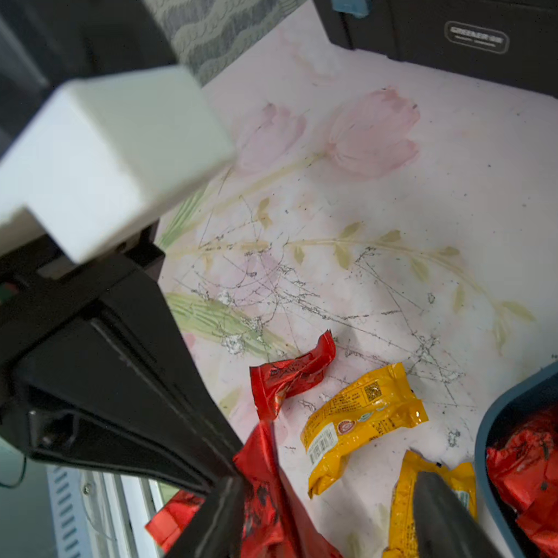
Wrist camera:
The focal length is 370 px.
### Give the horizontal offset in the image from the fingertips to the red bag seen at x=282, y=378. Reply in plain English.
4 centimetres to the left or so.

### need to line the fingers up with the yellow-orange packet seen at x=376, y=405, which way, left or right? Reply in plain English.
Right.

### Report the distance the yellow-orange packet seen at x=376, y=405 lies ahead of the fingertips along the gripper's heading. Reply in plain English.
Close to 15 centimetres.

### Would the red bag seen at x=282, y=378 remain out ahead of the end effector after it moves 10 centimetres forward?
yes

